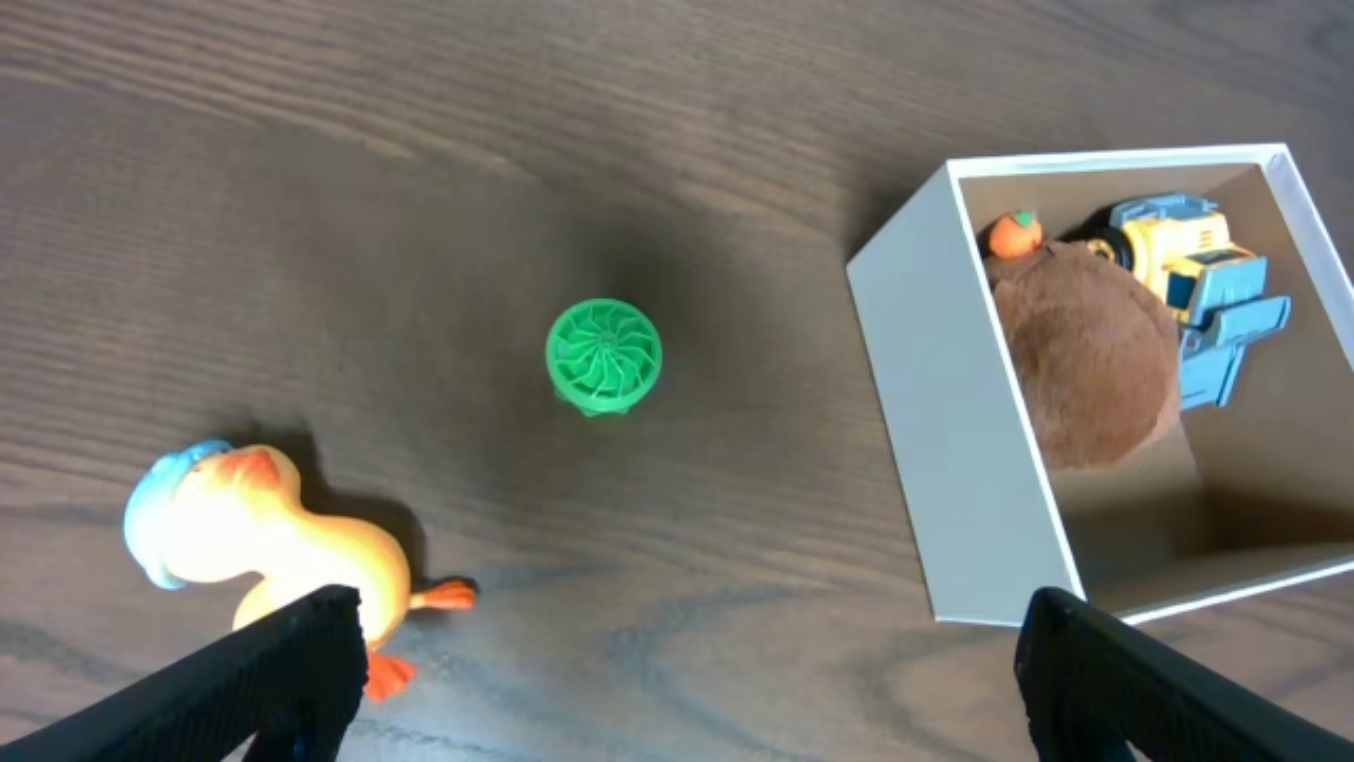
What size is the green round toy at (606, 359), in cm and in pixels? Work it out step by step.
Actual size ≈ 5.1 cm
Endpoints: (562, 315), (643, 396)
Size in pixels = sqrt((643 - 562)^2 + (396 - 315)^2) = 115 px
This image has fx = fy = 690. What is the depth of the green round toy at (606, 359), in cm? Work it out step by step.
Distance from the camera = focal length * actual size / size in pixels = 690 * 5.1 / 115 = 30.6 cm
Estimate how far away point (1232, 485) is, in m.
0.364
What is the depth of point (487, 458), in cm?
30.8
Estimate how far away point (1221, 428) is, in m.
0.366
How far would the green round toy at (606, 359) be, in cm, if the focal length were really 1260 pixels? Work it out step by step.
Distance from the camera = focal length * actual size / size in pixels = 1260 * 5.1 / 115 = 55.9 cm
